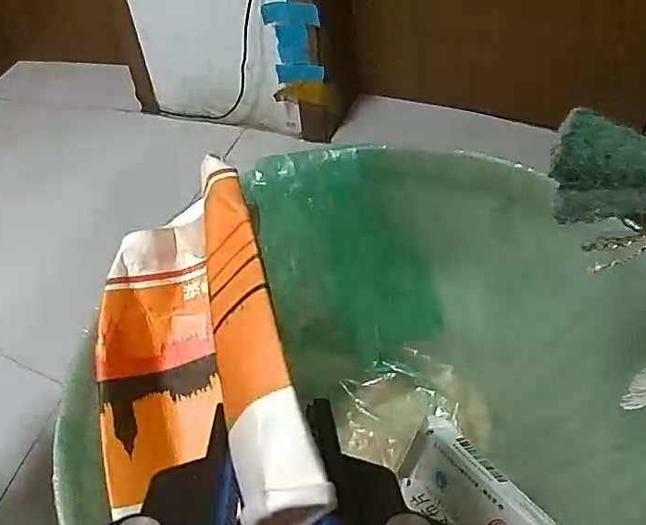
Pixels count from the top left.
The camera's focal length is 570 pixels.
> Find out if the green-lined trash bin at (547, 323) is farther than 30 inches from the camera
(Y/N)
N
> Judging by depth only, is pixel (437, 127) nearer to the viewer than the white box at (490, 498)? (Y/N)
N
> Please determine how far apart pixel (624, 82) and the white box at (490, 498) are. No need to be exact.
Around 128 centimeters
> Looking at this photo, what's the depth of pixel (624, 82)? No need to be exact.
Around 121 centimeters
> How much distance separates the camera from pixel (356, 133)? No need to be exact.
Around 141 centimeters
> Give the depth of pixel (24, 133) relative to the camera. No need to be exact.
Around 155 centimeters
